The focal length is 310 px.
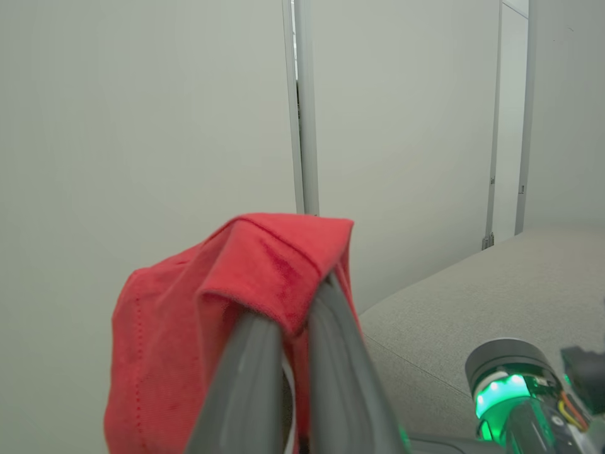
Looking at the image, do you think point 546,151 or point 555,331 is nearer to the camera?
point 555,331

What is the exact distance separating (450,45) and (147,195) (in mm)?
1083

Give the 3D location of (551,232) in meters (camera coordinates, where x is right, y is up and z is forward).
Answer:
(0.824, -0.020, 1.003)

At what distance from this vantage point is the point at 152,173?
57.0cm

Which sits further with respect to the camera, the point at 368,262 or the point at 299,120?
the point at 368,262

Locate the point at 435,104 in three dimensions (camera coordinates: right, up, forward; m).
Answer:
(0.455, 0.421, 1.041)

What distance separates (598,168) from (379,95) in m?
0.807

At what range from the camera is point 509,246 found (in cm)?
90.9

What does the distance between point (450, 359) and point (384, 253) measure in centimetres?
57.3

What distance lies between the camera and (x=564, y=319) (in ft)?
1.700

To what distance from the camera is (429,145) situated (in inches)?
41.97

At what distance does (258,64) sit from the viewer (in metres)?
0.656

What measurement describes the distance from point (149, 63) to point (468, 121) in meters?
1.135

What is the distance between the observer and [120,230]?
0.554 meters

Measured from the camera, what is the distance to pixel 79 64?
0.472 m

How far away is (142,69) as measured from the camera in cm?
52.7

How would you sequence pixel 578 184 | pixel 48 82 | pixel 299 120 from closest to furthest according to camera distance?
pixel 48 82 < pixel 299 120 < pixel 578 184

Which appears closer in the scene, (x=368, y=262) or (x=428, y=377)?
(x=428, y=377)

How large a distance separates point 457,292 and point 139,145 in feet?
2.261

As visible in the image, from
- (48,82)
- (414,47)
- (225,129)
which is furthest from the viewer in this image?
(414,47)

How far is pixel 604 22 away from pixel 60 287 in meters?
1.601

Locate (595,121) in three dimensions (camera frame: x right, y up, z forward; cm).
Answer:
(97.6, 35.2, 98.1)

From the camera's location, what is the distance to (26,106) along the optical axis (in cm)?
44.4
